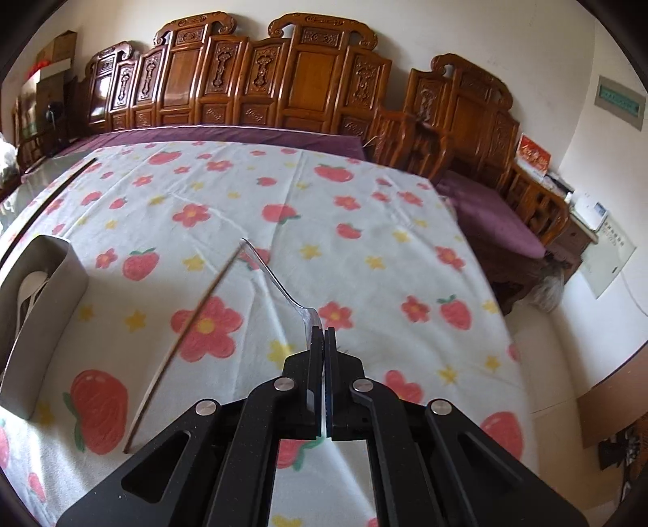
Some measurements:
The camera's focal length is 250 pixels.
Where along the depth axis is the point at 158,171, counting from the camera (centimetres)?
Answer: approximately 38.6 centimetres
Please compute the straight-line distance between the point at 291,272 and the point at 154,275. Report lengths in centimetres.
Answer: approximately 15.7 centimetres
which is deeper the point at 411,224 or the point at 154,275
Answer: the point at 411,224
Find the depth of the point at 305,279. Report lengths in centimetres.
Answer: approximately 26.7 centimetres
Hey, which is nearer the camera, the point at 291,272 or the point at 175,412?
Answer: the point at 175,412
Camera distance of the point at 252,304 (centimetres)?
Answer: approximately 23.3 centimetres
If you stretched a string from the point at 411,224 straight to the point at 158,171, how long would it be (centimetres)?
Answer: approximately 48.9 centimetres
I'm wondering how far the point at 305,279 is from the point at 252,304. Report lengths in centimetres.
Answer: approximately 6.4 centimetres
